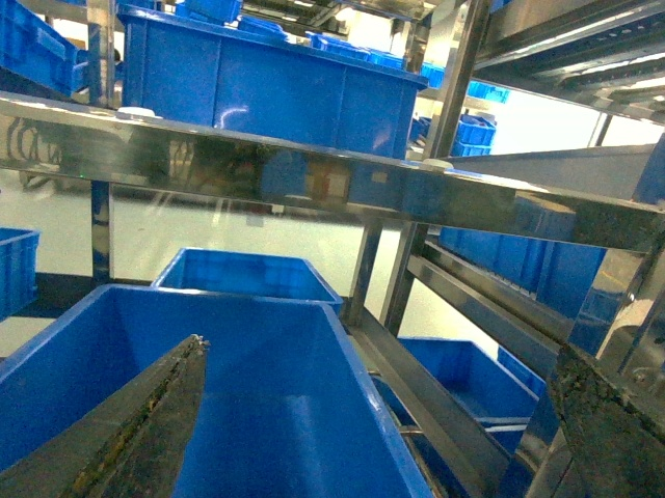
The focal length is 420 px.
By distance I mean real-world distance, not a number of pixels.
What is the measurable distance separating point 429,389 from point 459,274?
0.925 ft

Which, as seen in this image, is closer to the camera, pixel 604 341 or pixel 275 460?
pixel 604 341

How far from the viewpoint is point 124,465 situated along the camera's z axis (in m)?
0.068

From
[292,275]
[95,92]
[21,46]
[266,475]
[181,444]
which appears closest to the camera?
[181,444]

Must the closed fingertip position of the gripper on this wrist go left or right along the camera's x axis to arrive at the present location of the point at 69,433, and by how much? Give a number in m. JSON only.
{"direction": "left", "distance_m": 0.053}

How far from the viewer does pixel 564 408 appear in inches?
3.71

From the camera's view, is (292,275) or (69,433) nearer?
(69,433)

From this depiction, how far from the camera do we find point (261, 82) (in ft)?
2.021

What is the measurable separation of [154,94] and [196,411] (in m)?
0.618

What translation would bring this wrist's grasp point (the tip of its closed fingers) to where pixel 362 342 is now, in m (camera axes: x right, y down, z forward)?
(0.044, 0.189, 0.938)

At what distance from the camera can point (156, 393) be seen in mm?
76

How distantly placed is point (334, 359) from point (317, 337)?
0.390 feet

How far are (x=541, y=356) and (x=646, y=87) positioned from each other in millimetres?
850

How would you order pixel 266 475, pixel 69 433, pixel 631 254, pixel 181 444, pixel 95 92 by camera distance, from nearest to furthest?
pixel 69 433
pixel 181 444
pixel 631 254
pixel 266 475
pixel 95 92

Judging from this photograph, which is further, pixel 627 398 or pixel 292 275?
pixel 292 275

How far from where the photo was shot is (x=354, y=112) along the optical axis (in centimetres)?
65.5

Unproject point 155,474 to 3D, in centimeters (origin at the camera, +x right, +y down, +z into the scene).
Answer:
(-3.5, 4.1, 7.8)

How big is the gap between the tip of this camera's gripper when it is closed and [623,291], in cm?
38.7

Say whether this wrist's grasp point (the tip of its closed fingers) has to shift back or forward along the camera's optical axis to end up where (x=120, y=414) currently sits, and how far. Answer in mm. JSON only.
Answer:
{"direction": "back", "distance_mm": 31}

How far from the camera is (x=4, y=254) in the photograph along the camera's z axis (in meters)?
0.814

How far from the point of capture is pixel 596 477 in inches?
3.30

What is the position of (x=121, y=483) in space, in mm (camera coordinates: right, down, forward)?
(-36, 37, 67)

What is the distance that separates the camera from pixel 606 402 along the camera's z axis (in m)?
0.080

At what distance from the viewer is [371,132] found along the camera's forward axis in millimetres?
670

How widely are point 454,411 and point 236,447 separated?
0.343 m

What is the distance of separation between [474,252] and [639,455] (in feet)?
3.355

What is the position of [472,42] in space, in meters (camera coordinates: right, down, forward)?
(0.277, -0.458, 0.875)
